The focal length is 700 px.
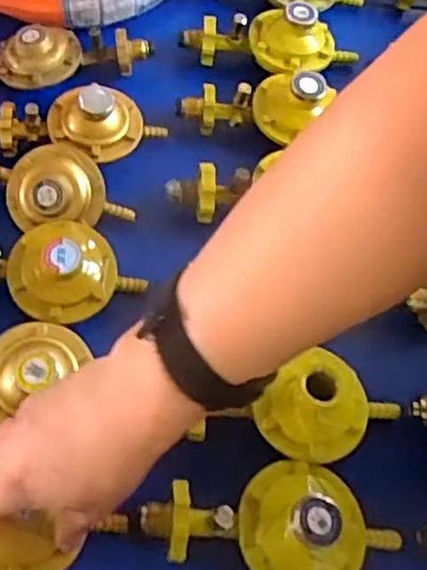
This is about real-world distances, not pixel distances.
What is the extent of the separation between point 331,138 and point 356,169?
0.017 m

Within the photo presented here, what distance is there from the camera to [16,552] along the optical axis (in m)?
0.468

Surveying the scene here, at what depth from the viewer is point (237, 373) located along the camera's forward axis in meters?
0.346

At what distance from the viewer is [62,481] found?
1.287 ft

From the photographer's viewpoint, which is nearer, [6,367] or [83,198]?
[6,367]

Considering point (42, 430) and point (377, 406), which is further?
point (377, 406)

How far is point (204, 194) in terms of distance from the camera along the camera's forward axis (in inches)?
22.63

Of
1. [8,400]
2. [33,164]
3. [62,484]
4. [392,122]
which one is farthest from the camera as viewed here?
[33,164]

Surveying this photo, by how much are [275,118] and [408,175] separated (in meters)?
0.360

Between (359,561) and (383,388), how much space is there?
0.422 ft

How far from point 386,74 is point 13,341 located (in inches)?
13.81

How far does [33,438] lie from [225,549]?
0.169 meters

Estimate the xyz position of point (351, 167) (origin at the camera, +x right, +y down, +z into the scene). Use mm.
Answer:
(55, -47, 279)

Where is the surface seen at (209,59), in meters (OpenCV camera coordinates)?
(-0.003, -0.219, 0.663)

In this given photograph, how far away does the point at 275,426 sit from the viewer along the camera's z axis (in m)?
0.513

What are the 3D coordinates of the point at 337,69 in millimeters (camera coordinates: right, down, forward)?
(126, -218, 700)

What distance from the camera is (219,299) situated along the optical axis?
1.073 ft

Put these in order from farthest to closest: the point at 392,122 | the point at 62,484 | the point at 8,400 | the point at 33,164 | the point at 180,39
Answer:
the point at 180,39 → the point at 33,164 → the point at 8,400 → the point at 62,484 → the point at 392,122

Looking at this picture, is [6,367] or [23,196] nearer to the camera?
[6,367]

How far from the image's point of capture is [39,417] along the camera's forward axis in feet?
1.320

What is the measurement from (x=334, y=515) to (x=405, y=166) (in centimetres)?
26.9

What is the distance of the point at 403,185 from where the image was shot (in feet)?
0.900

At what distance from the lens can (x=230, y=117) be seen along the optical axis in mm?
634
